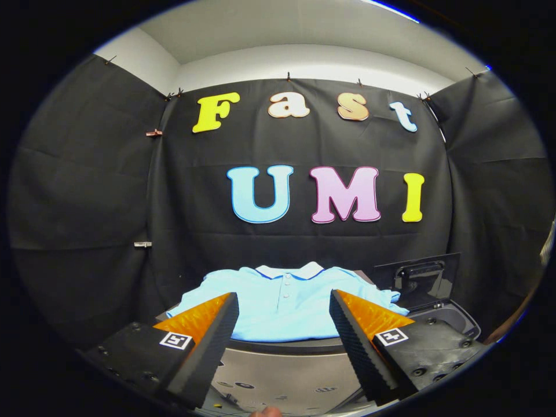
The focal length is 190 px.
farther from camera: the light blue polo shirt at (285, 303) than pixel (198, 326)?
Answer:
yes
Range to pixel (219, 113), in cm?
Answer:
91.2 cm
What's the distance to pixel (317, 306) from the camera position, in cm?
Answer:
25.7 cm
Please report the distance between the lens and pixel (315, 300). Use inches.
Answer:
10.8 in
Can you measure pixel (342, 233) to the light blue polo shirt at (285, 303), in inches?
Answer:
27.1 in
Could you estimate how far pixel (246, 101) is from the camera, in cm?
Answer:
92.1 cm
